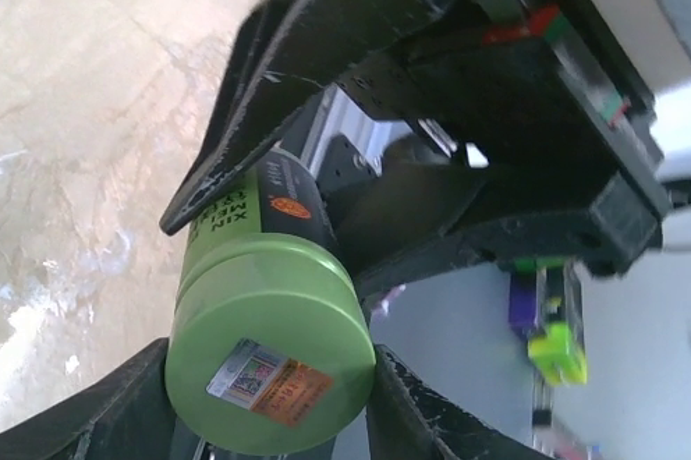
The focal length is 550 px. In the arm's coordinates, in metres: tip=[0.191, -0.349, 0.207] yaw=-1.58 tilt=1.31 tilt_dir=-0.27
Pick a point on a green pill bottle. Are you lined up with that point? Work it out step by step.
Green pill bottle: at (272, 360)
Spot straight below the gripper: (5, 402)
Gap right in the picture ≈ -0.016 m (as if seen from straight overhead; perspective puts the point's pixel right of the landing spot)
Gap up in the picture ≈ -0.007 m (as if seen from straight overhead; perspective puts the point's pixel above the landing spot)
Picture right, in the arm's axes = (cos(yaw), sin(yaw)) = (cos(-1.58), sin(-1.58)) = (-0.009, -1.000)
Picture up, in the arm's axes = (-sin(yaw), cos(yaw)) = (1.000, -0.009)
Move = gap right × picture right + gap up × picture up = -0.016 × (-0.009, -1.000) + (-0.007) × (1.000, -0.009) = (-0.007, 0.016) m
Goal = tip + move = (0.191, -0.349) + (-0.007, 0.016) = (0.184, -0.333) m
Length of the move = √((-0.007)² + 0.016²) = 0.017 m
Lined up (within 0.02 m)? 0.017 < 0.02, so yes
